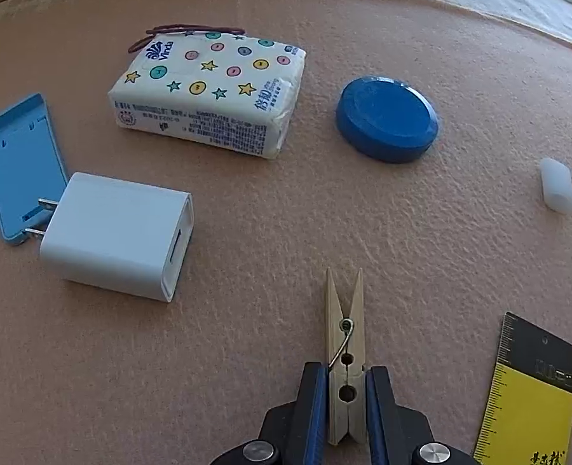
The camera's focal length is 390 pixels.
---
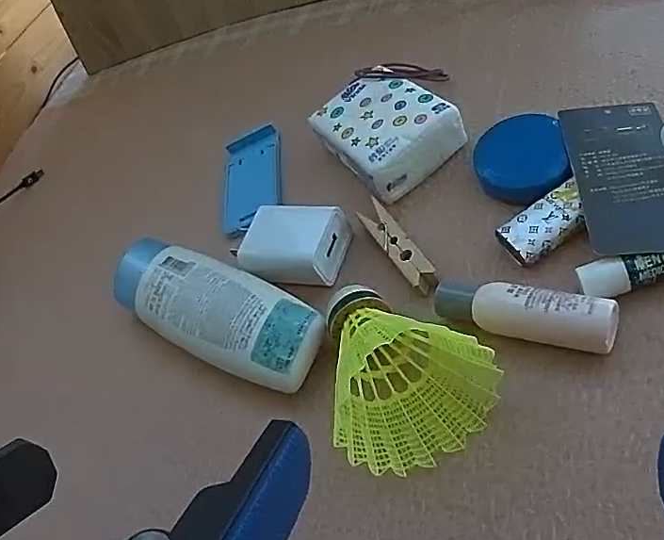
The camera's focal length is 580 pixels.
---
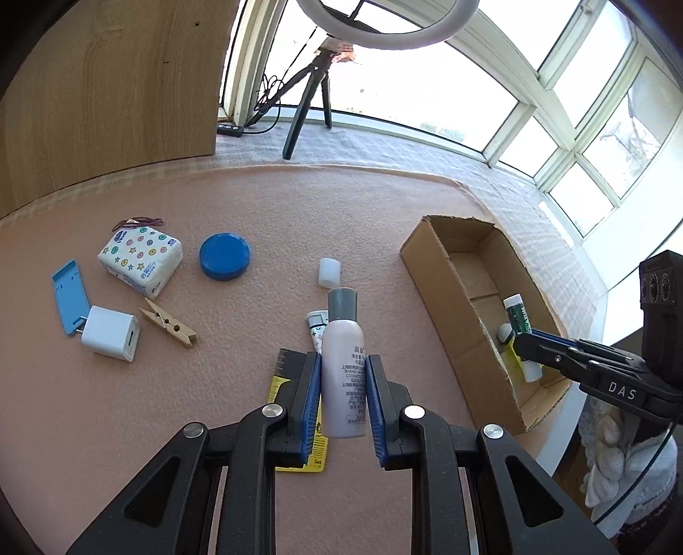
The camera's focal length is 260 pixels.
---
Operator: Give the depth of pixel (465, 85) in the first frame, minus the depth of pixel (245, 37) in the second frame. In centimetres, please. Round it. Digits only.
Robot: -27
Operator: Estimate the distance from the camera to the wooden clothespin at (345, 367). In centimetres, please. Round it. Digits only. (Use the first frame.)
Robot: 12
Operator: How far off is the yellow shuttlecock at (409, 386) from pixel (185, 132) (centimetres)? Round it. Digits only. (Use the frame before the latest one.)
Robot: 30
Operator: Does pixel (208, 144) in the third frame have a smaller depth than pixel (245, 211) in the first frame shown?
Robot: No.
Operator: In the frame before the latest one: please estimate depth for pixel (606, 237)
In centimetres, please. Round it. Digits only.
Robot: 20
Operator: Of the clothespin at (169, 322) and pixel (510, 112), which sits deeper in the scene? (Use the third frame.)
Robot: pixel (510, 112)
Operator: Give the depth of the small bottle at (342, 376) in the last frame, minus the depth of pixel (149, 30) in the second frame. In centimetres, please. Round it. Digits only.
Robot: -44
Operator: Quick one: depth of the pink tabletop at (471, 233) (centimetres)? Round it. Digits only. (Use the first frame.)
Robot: 16
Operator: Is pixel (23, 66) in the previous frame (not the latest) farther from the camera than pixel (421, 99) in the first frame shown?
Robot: Yes.
